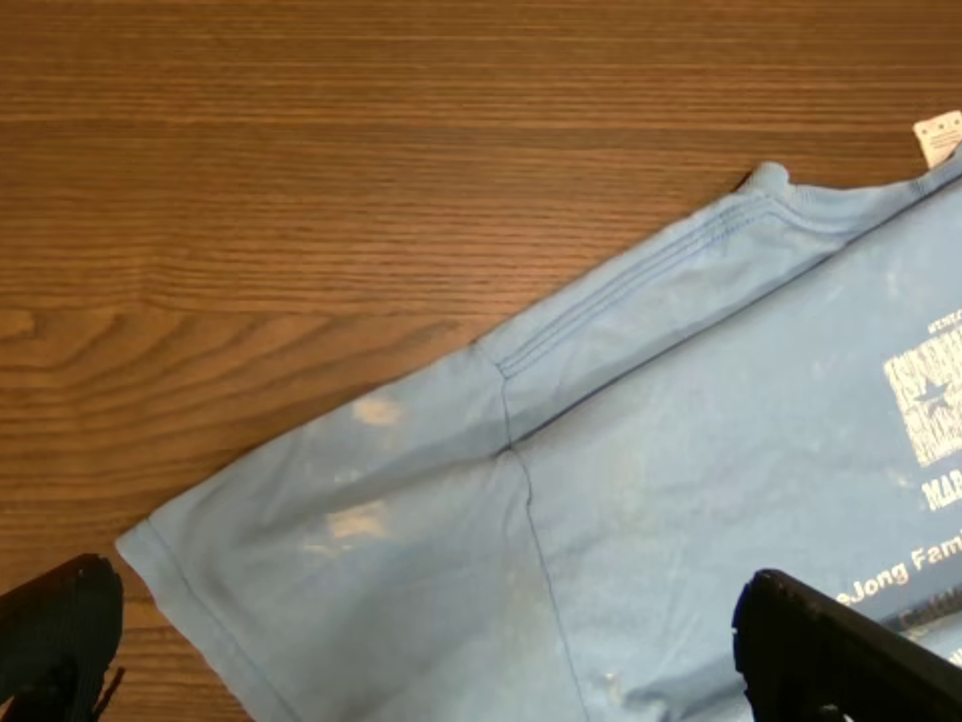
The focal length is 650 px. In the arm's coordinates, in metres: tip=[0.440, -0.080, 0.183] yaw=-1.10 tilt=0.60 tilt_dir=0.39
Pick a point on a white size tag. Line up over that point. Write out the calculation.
White size tag: pixel (940, 131)
Going straight down, the gripper lands at: (408, 501)
Error right in the picture ≈ 0.254 m
Error up in the picture ≈ 0.176 m
Picture right, in the arm's axes = (cos(yaw), sin(yaw)) = (cos(-1.10), sin(-1.10)) = (0.454, -0.891)
Picture up, in the arm's axes = (-sin(yaw), cos(yaw)) = (0.891, 0.454)
Move = error right × picture right + error up × picture up = 0.254 × (0.454, -0.891) + 0.176 × (0.891, 0.454) = (0.272, -0.146) m
New position = tip + move = (0.440, -0.080) + (0.272, -0.146) = (0.712, -0.226) m
Distance to move = √(0.272² + (-0.146)²) = 0.309 m
Already lined up (within 0.02 m)? 0.309 ≥ 0.02, so no
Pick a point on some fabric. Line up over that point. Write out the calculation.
Fabric: pixel (776, 402)
Going straight down, the gripper lands at: (408, 501)
Error right in the picture ≈ 0.165 m
Error up in the picture ≈ 0.044 m
Picture right, in the arm's axes = (cos(yaw), sin(yaw)) = (cos(-1.10), sin(-1.10)) = (0.454, -0.891)
Picture up, in the arm's axes = (-sin(yaw), cos(yaw)) = (0.891, 0.454)
Move = error right × picture right + error up × picture up = 0.165 × (0.454, -0.891) + 0.044 × (0.891, 0.454) = (0.114, -0.127) m
New position = tip + move = (0.440, -0.080) + (0.114, -0.127) = (0.554, -0.207) m
Distance to move = √(0.114² + (-0.127)²) = 0.171 m
Already lined up (within 0.02 m)? 0.171 ≥ 0.02, so no
